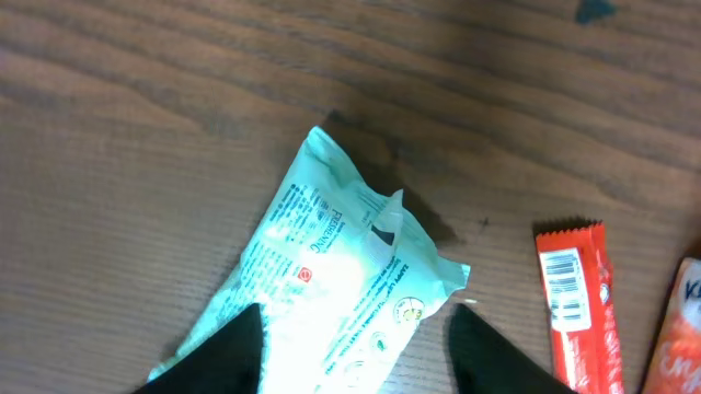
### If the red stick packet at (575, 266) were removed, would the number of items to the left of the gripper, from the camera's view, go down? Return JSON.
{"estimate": "no"}

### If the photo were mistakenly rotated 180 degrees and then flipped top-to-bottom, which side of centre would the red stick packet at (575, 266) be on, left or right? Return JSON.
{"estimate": "left"}

